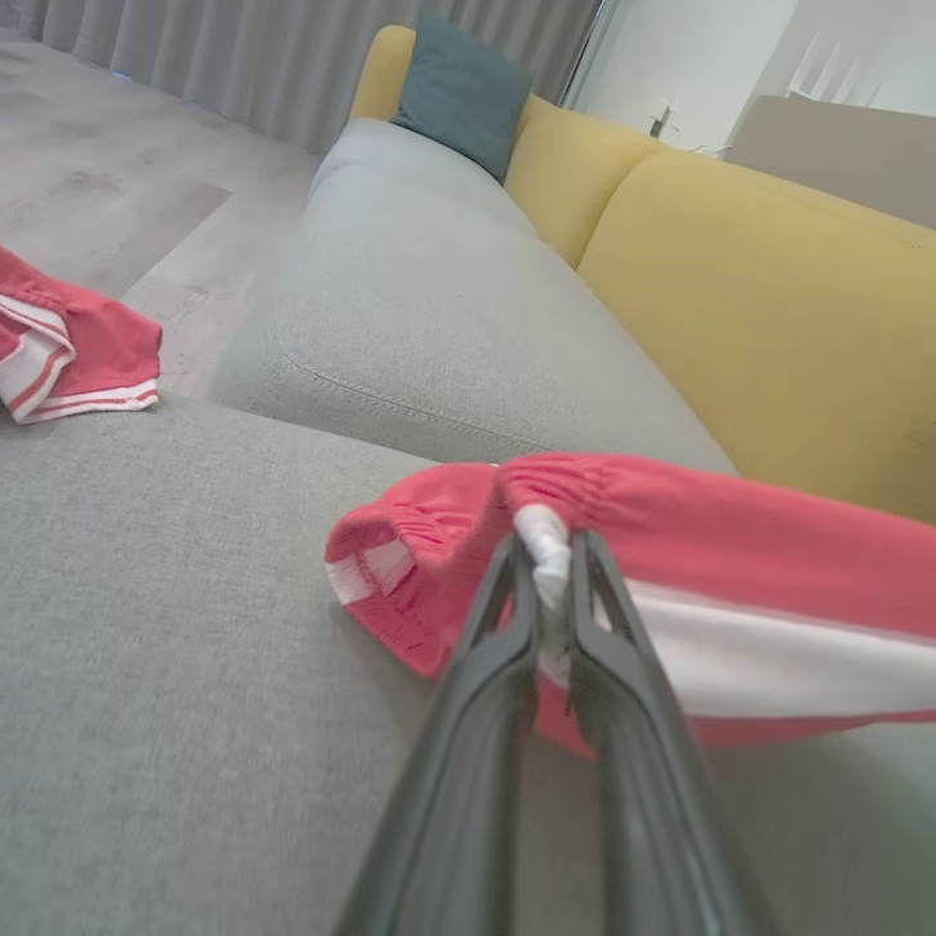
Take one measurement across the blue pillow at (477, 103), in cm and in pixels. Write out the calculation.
True span ≈ 44.4 cm
Endpoints: (409, 65), (518, 126)
Span in pixels = √((518 - 409)² + (126 - 65)²) = 125 px
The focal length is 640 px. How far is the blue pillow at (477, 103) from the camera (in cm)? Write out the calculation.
Depth = focal length × true span / span in pixels = 640 × 44.4 / 125 = 227.3 cm
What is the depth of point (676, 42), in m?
2.156
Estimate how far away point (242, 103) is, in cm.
297.5
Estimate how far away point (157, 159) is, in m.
1.957
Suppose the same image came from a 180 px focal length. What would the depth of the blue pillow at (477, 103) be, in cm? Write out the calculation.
Depth = focal length × true span / span in pixels = 180 × 44.4 / 125 = 63.9 cm
